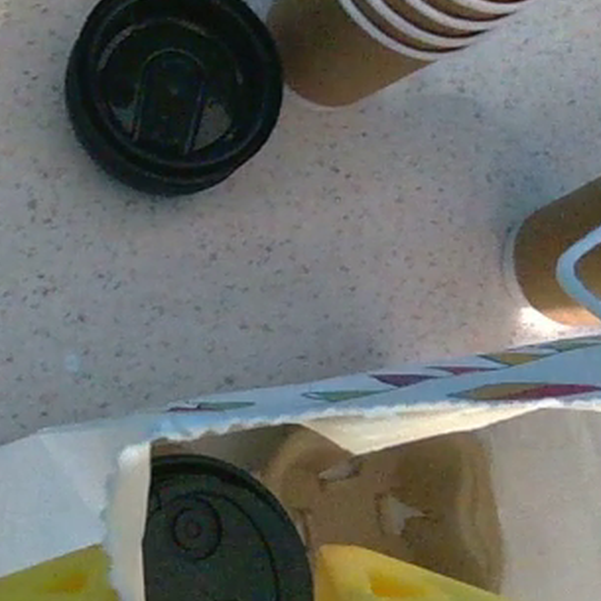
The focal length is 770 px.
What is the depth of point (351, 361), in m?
0.38
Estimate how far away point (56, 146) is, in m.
0.34
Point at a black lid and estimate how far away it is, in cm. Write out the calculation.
Pixel: (174, 69)
Edges: (95, 160), (246, 8)
Span in the image = √((246 − 95)² + (160 − 8)²) = 214 px
Actual span ≈ 9.4 cm
Distance = focal length × actual span ÷ span in the image = 770 × 9.4 ÷ 214 = 33.8 cm
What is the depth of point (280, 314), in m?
0.37
